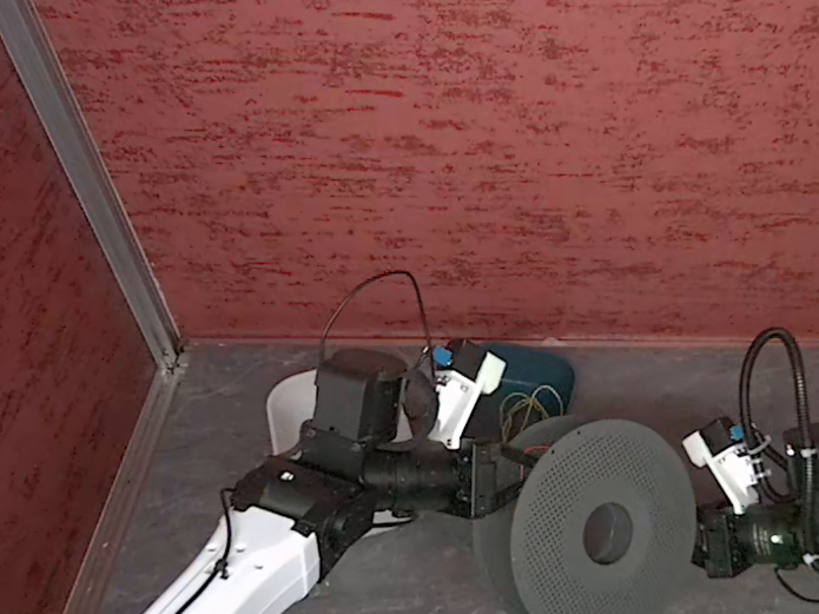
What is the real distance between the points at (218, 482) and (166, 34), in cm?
52.4
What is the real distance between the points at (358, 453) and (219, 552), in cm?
12.6
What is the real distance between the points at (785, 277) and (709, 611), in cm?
48.2
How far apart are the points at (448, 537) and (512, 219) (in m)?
0.414
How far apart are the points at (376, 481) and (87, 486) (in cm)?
60.9
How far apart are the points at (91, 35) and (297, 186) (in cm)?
26.2
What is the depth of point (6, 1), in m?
0.873
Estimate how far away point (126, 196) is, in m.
1.090
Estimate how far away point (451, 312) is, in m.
1.240
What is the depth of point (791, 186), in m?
1.058
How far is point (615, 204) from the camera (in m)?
1.076
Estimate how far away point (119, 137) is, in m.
1.019
